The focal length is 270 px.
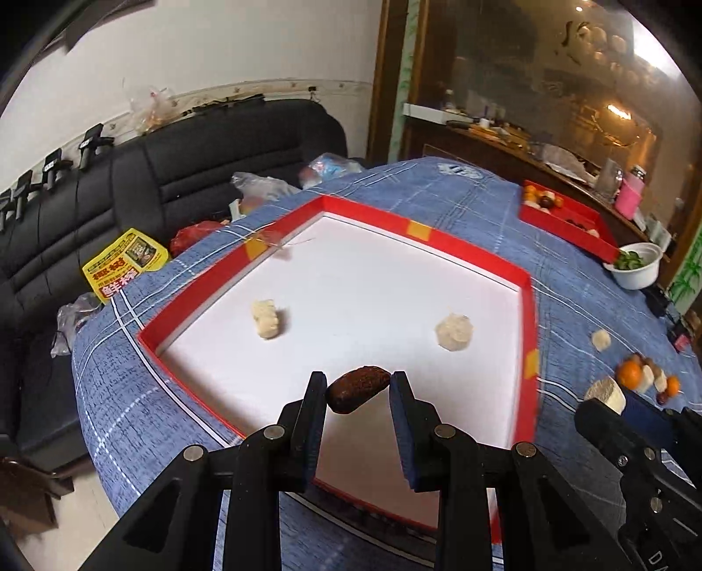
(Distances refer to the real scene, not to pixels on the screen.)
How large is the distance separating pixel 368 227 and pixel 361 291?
11.0 centimetres

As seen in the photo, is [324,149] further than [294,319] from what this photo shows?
Yes

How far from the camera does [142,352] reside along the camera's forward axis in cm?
16.0

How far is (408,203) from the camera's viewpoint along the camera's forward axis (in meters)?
0.384

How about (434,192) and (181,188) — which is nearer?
(434,192)

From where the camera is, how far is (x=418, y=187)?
445 mm

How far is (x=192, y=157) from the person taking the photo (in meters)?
0.763

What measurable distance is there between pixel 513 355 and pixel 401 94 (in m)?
1.447

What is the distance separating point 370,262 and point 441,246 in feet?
0.286

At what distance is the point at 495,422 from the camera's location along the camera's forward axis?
6.29 inches

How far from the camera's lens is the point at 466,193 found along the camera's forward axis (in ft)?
1.521

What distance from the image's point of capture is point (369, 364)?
0.607ft

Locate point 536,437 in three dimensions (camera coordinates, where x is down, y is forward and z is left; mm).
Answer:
(95, 153, -139)

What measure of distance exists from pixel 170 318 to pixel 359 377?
151mm

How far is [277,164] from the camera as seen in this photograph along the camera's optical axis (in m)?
0.992

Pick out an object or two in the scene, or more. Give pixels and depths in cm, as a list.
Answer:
- black sofa (176, 167): 73.2 cm
- red tray (529, 308): 21.9 cm
- date (359, 390): 11.5 cm

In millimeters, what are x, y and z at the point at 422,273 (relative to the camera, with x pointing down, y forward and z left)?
(-38, 261, -69)

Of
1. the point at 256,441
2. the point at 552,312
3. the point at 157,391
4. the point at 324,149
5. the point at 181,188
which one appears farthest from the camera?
the point at 324,149
